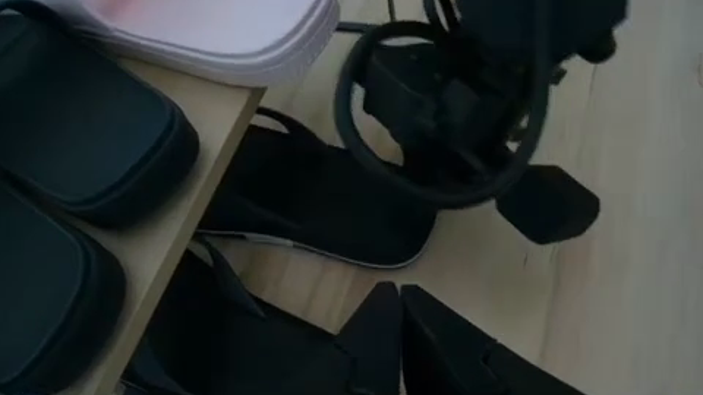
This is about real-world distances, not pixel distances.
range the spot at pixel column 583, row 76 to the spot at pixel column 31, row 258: 414 mm.
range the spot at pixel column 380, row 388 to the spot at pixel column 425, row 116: 196 mm.
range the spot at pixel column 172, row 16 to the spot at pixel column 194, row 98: 49 mm.
